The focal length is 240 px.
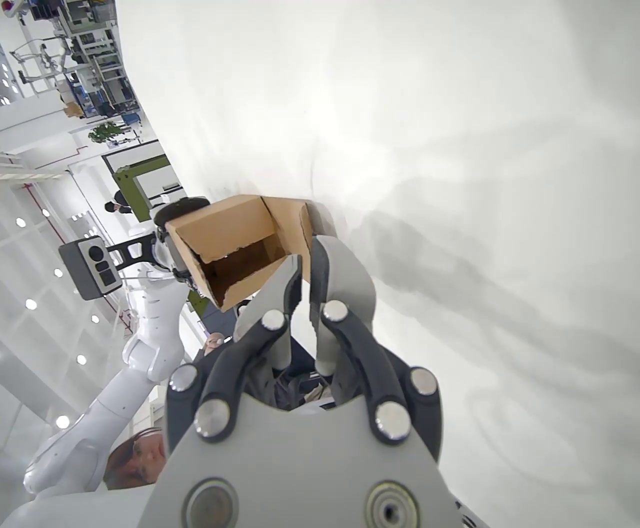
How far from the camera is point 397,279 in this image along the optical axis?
0.119 meters

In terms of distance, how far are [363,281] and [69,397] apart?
6.460 metres

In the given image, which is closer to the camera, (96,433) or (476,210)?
(476,210)

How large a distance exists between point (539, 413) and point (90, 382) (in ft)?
22.618

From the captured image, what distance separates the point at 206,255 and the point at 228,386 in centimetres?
15.2

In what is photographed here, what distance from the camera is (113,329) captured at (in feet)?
18.501

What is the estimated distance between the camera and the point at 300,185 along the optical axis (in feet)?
0.499

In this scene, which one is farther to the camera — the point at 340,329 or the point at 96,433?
the point at 96,433

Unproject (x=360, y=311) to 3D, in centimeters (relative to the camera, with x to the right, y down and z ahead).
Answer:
(1.8, 2.3, 8.7)

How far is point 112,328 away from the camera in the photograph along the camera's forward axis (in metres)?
5.653

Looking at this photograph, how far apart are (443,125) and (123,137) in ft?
21.372

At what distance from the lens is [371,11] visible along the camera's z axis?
2.59 inches

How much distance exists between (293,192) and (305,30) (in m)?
0.090

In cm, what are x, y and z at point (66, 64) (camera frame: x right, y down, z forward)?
(-394.0, -295.6, 340.0)

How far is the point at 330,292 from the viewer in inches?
3.53

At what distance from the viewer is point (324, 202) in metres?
0.139

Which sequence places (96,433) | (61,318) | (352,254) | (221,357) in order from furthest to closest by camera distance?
(61,318) > (96,433) > (352,254) > (221,357)

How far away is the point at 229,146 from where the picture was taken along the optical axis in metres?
0.224

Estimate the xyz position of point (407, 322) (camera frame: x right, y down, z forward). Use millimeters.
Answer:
(53, 41, 130)

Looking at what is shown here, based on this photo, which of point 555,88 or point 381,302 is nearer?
point 555,88

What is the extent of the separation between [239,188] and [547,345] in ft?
0.882

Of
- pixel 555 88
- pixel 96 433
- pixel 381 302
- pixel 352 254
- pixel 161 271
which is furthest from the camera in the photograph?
pixel 96 433

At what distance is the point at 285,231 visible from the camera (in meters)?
0.202
